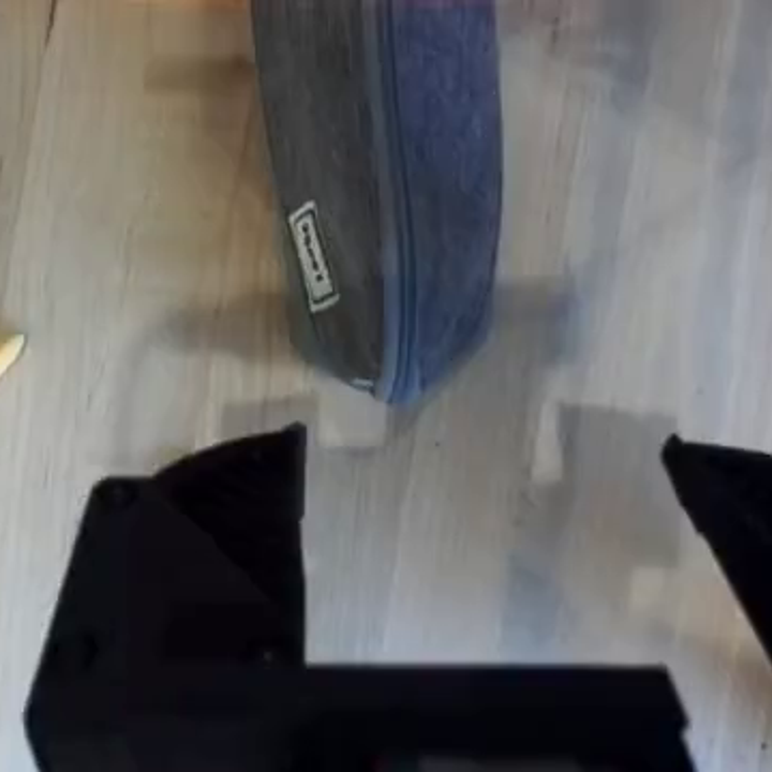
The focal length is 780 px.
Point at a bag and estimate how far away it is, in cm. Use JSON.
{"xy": [380, 82], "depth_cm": 23.5}
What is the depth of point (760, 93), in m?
0.313
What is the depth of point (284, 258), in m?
0.320
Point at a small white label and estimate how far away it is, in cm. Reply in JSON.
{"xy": [322, 297], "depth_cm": 28.2}
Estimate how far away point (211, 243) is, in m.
0.329
